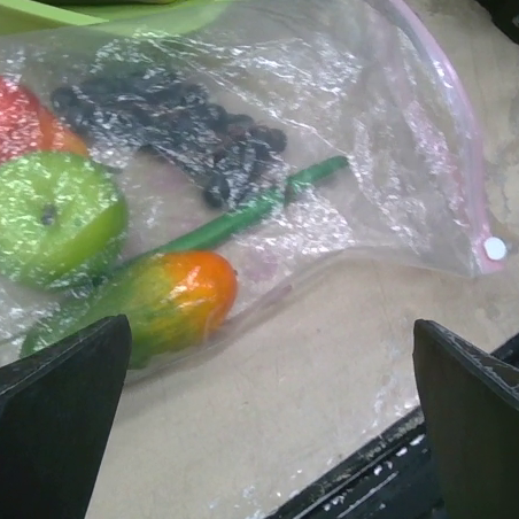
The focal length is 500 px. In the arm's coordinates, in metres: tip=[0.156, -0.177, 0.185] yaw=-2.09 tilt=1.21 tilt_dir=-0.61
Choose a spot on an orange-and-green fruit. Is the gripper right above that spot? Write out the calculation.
Orange-and-green fruit: pixel (171, 292)
Spot straight below the gripper: (212, 382)
Offset right in the image ≈ -0.031 m
Offset up in the image ≈ 0.041 m
Image right, in the arm's axes = (cos(yaw), sin(yaw)) = (cos(-2.09), sin(-2.09)) = (-0.496, -0.868)
Image up, in the arm's axes = (-sin(yaw), cos(yaw)) = (0.868, -0.496)
Move = offset right × image right + offset up × image up = -0.031 × (-0.496, -0.868) + 0.041 × (0.868, -0.496) = (0.051, 0.007) m
Goal = tip + move = (0.156, -0.177) + (0.051, 0.007) = (0.207, -0.170) m
Length of the move = √(0.051² + 0.007²) = 0.051 m
Lined up (within 0.02 m)? 0.051 ≥ 0.02, so no
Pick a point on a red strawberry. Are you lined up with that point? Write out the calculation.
Red strawberry: pixel (6, 125)
Spot straight below the gripper: (212, 382)
Offset right in the image ≈ -0.128 m
Offset up in the image ≈ 0.129 m
Image right, in the arm's axes = (cos(yaw), sin(yaw)) = (cos(-2.09), sin(-2.09)) = (-0.496, -0.868)
Image up, in the arm's axes = (-sin(yaw), cos(yaw)) = (0.868, -0.496)
Move = offset right × image right + offset up × image up = -0.128 × (-0.496, -0.868) + 0.129 × (0.868, -0.496) = (0.175, 0.047) m
Goal = tip + move = (0.156, -0.177) + (0.175, 0.047) = (0.331, -0.130) m
Length of the move = √(0.175² + 0.047²) = 0.181 m
Lined up (within 0.02 m)? 0.181 ≥ 0.02, so no
